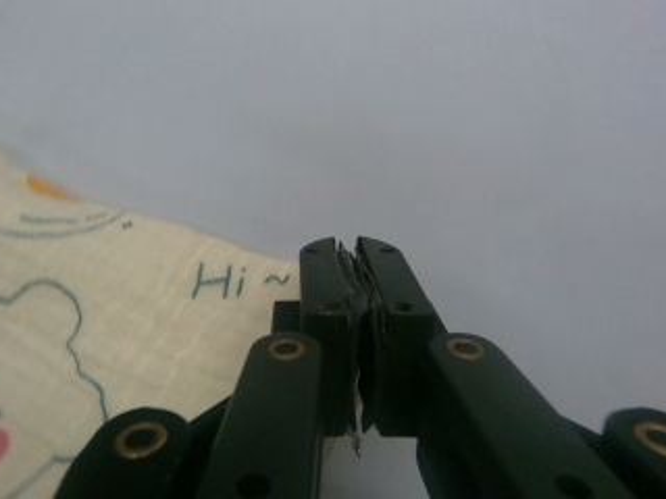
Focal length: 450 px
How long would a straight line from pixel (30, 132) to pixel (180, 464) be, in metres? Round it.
They're about 0.17 m apart.
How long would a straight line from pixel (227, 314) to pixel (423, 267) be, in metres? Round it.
They're about 0.06 m apart.
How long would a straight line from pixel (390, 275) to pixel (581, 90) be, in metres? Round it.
They're about 0.14 m apart.
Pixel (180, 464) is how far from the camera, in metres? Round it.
It's about 0.05 m away.
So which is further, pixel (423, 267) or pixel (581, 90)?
Pixel (581, 90).
